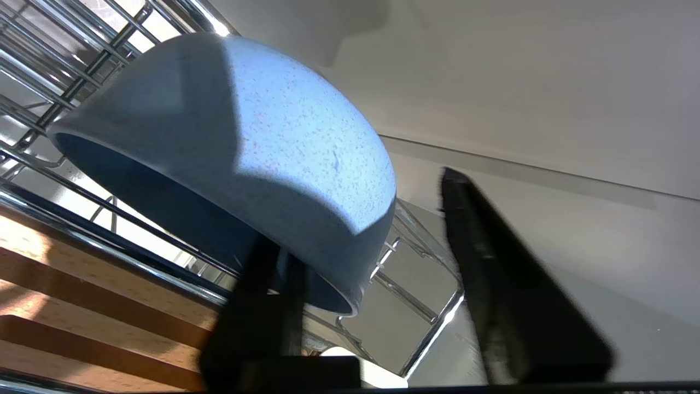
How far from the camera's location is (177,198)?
170 millimetres

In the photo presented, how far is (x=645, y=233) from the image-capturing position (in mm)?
202

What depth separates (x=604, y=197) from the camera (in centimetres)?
21.6

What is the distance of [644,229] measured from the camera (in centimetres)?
20.2

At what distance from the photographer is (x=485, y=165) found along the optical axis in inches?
11.28

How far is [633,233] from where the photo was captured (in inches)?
8.07

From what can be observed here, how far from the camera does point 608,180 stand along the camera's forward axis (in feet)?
0.69

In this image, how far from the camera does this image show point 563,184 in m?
0.24
